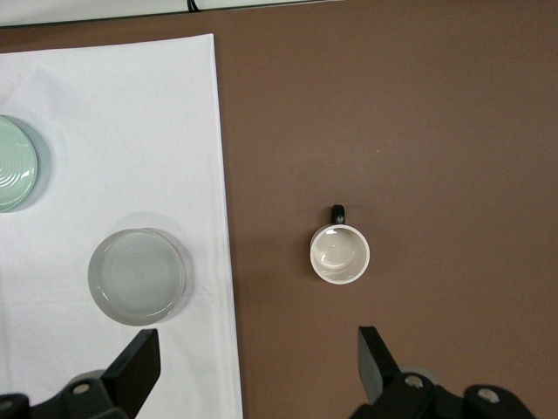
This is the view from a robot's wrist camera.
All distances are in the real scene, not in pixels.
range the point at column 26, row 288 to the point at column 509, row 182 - 93.1 cm
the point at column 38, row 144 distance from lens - 63.7 cm
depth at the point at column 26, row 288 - 65.2 cm
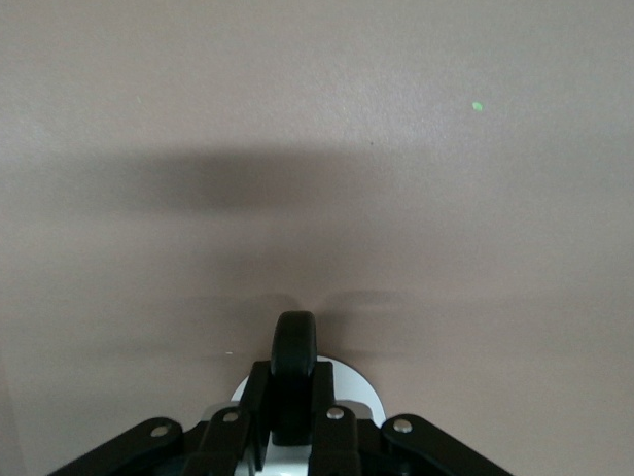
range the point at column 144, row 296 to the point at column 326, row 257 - 10.1 cm
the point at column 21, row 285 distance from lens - 21.5 cm
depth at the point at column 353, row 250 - 20.7 cm
